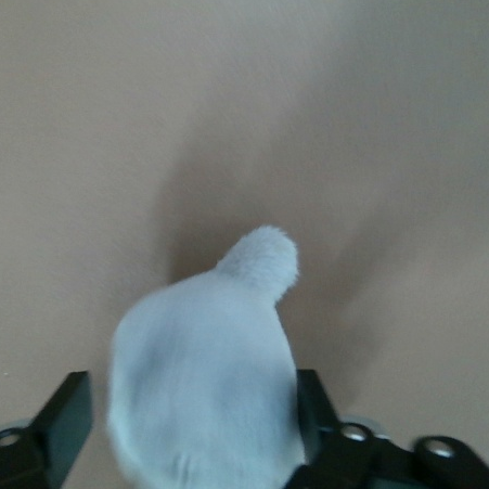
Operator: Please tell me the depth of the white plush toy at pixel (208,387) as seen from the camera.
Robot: 13.7 cm
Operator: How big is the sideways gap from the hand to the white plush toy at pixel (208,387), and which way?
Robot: Right 0.7 cm
